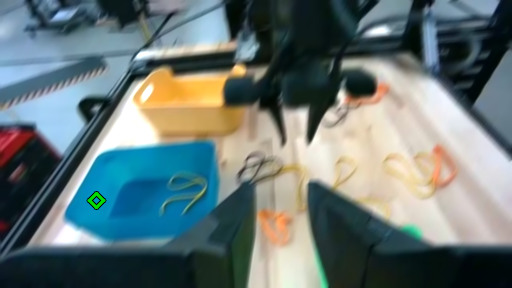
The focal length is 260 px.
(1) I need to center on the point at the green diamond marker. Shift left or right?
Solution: Confirmed: left.
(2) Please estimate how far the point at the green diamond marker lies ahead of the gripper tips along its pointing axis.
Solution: The point at the green diamond marker: 0.227 meters.
